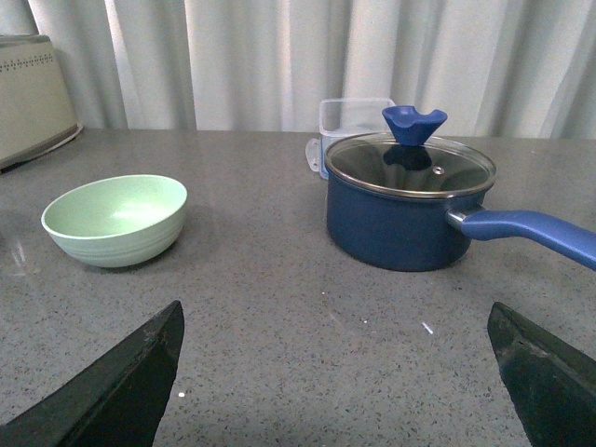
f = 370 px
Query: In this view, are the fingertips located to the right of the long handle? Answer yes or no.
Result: no
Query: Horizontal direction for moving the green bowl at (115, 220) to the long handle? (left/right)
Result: right
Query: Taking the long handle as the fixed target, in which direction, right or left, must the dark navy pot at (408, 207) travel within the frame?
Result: right
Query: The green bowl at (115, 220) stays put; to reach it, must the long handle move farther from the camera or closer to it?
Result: farther
